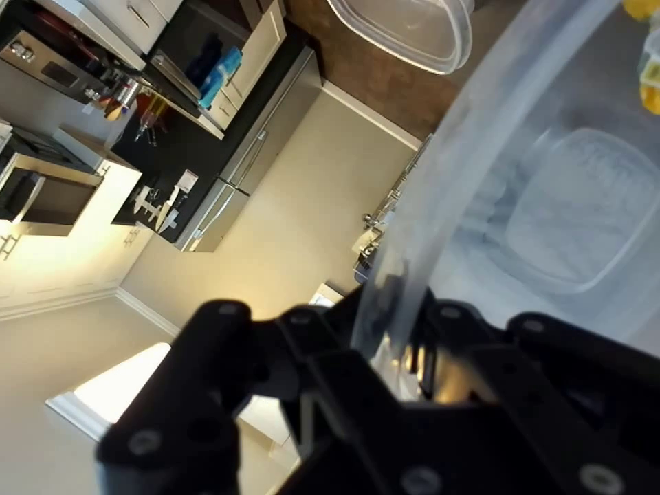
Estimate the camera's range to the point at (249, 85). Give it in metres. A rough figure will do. 2.88 m
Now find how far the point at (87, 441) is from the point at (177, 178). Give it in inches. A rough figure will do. 62 in
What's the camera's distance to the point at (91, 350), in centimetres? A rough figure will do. 271 cm
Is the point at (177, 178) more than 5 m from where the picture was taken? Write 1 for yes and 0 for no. 0
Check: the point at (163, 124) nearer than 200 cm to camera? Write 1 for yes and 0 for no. 0
